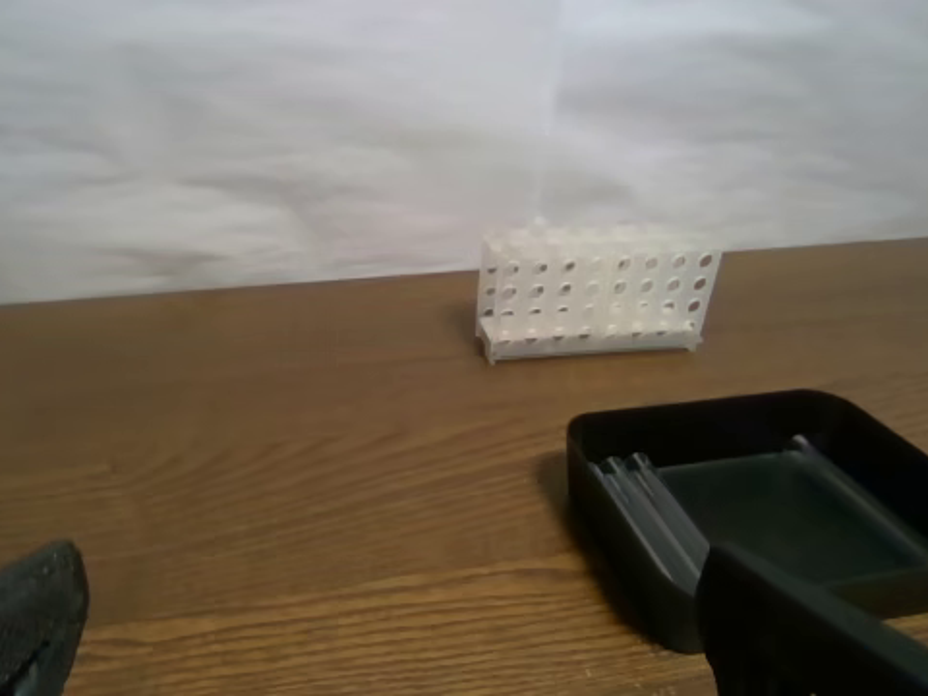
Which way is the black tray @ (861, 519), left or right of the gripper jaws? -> I'm going with right.
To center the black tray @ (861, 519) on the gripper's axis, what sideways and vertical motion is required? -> It's 10.1 inches to the right and 6.4 inches down in the gripper's frame.
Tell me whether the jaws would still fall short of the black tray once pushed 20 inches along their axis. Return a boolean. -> False
